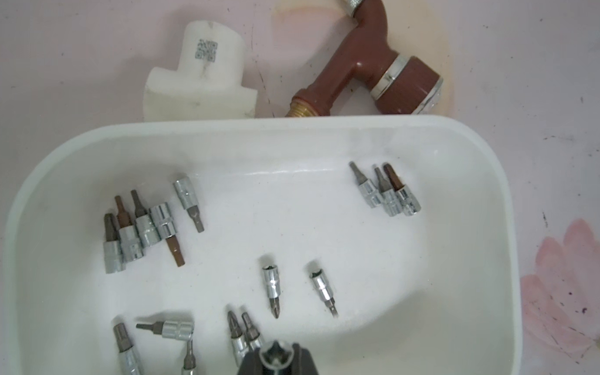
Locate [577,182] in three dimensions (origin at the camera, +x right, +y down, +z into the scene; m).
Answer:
(0.237, -0.003, 0.274)

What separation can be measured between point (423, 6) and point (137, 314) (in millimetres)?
293

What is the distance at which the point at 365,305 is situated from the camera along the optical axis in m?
0.21

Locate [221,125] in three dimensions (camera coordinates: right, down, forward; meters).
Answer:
(-0.036, -0.026, 0.132)

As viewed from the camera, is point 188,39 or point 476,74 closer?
point 188,39

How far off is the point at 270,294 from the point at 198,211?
7.0cm

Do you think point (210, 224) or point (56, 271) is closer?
point (56, 271)

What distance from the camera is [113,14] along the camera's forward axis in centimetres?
18.4

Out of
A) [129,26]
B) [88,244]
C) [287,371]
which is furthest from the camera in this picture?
[129,26]

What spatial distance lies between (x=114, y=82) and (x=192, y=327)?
15.4 centimetres

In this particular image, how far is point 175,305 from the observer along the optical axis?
17.9 centimetres

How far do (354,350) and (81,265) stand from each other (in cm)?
18.4

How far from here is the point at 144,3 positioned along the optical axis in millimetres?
189

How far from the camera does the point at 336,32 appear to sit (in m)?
0.22

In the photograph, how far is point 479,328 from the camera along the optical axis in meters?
0.18

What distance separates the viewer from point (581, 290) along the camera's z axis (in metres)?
0.27

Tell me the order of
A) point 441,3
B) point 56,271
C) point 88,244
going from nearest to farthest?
point 56,271 < point 88,244 < point 441,3

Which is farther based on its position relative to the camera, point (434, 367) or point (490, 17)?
point (490, 17)

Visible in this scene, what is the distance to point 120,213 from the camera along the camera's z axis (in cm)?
16.8

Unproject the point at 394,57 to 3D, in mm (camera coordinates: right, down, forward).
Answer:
(60, -78, 200)

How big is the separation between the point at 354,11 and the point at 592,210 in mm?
263

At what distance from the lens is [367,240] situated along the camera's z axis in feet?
0.71

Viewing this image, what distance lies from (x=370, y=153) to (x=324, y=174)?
0.03m
